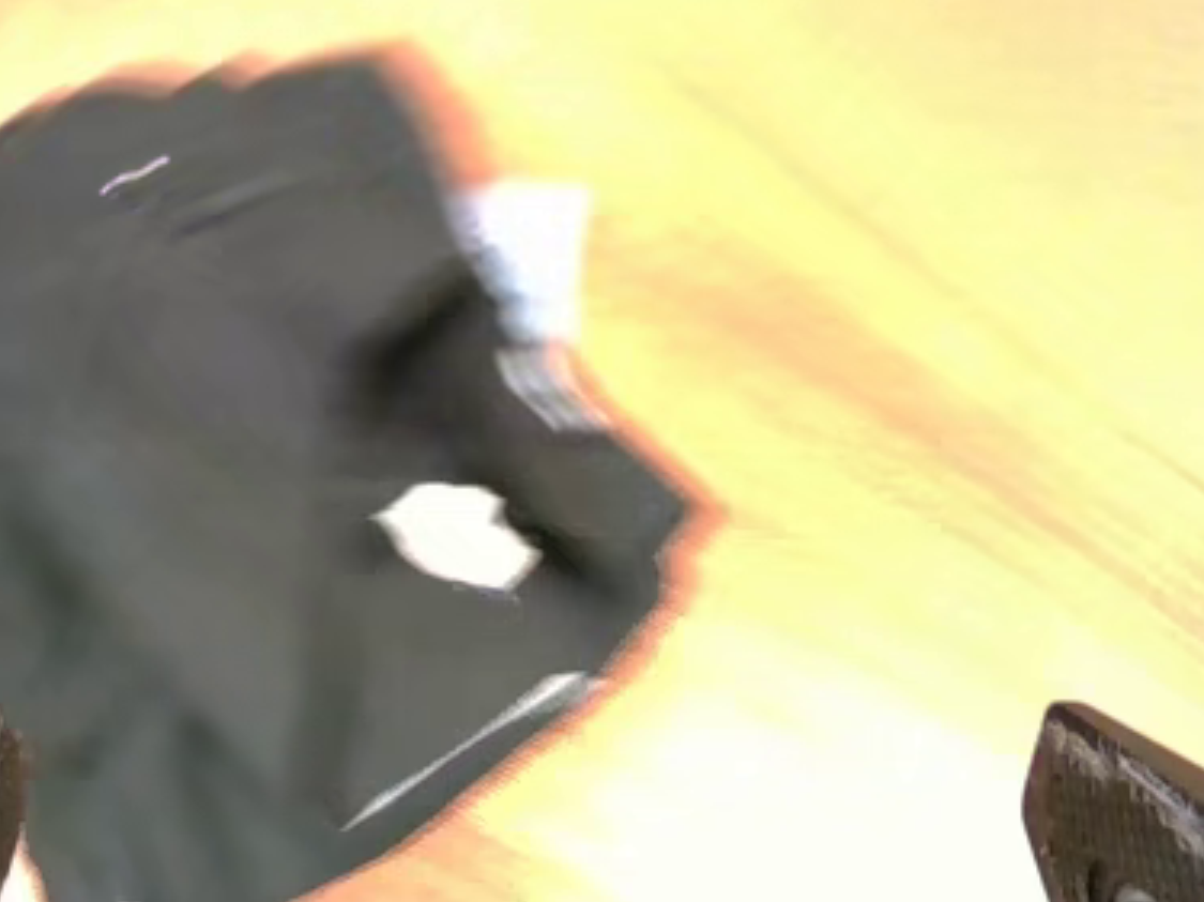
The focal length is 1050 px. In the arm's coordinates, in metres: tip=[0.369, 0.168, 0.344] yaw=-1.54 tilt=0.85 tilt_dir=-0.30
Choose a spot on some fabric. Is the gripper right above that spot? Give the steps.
Fabric: pixel (133, 300)
Where the gripper would land: (287, 745)
Offset right in the picture ≈ -0.046 m
Offset up in the picture ≈ 0.102 m
Picture right, in the arm's axes = (cos(yaw), sin(yaw)) = (cos(-1.54), sin(-1.54)) = (0.031, -1.000)
Picture up, in the arm's axes = (-sin(yaw), cos(yaw)) = (1.000, 0.031)
Move = offset right × picture right + offset up × picture up = -0.046 × (0.031, -1.000) + 0.102 × (1.000, 0.031) = (0.101, 0.049) m
Goal = tip + move = (0.369, 0.168) + (0.101, 0.049) = (0.470, 0.217) m
Distance to move = √(0.101² + 0.049²) = 0.112 m
Lined up (within 0.02 m)? 0.112 ≥ 0.02, so no
